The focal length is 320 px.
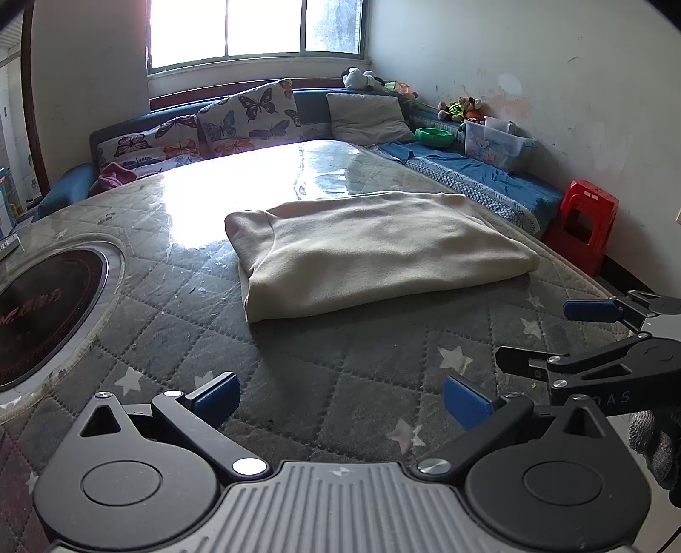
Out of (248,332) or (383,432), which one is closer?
(383,432)

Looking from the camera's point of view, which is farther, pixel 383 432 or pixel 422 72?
pixel 422 72

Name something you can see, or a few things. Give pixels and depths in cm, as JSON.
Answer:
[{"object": "quilted table cover", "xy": [298, 383], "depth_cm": 18.6}, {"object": "sofa cushions", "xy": [251, 115], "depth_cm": 158.5}]

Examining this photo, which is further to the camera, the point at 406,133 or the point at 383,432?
the point at 406,133

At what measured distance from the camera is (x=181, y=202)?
1.290 ft

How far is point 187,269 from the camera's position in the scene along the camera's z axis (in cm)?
27.0

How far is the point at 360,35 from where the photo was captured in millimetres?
2300

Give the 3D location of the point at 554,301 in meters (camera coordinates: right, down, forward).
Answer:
(0.210, 0.003, 0.258)

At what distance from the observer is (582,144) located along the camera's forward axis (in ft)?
4.206

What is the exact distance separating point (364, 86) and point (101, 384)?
2.476 m

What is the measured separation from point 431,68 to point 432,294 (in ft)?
8.510

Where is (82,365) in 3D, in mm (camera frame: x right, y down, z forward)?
(-197, 51, 177)

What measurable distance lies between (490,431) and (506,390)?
13.5 cm

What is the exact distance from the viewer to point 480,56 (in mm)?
1559

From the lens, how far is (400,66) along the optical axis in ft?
7.209

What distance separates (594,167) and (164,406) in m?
2.105

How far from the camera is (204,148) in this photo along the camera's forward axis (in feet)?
5.078

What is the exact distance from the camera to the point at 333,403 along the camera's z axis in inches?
6.95
